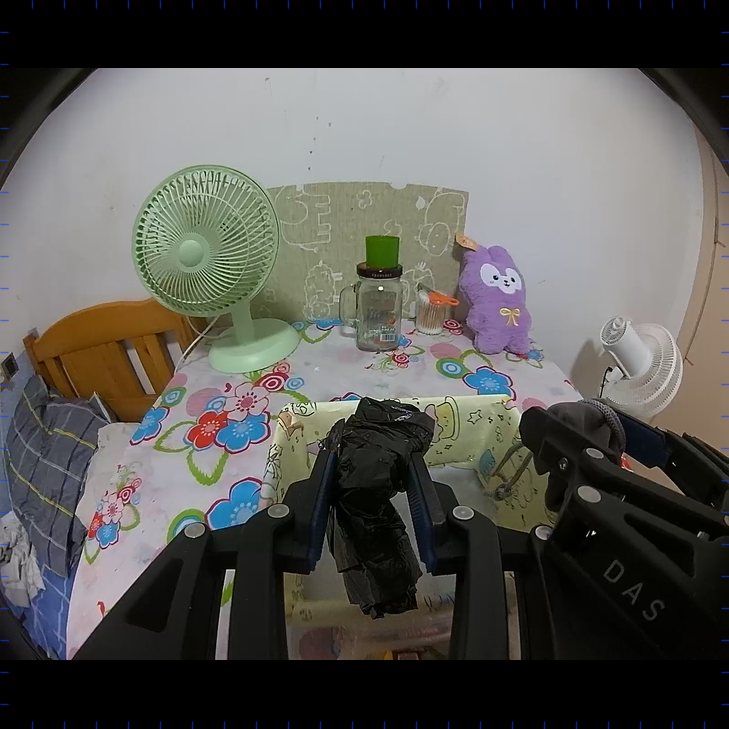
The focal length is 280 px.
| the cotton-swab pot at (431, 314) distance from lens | 50.6 cm |
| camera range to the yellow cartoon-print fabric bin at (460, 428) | 23.7 cm |
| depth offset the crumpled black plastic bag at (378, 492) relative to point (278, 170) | -28.7 cm |
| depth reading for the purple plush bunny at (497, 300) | 44.8 cm |
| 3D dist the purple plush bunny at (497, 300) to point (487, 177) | 26.8 cm |
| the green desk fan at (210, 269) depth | 28.7 cm |
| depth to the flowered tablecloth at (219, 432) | 32.3 cm |
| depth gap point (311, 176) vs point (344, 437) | 27.7 cm |
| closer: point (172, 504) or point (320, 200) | point (172, 504) |
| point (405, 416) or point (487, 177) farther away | point (487, 177) |
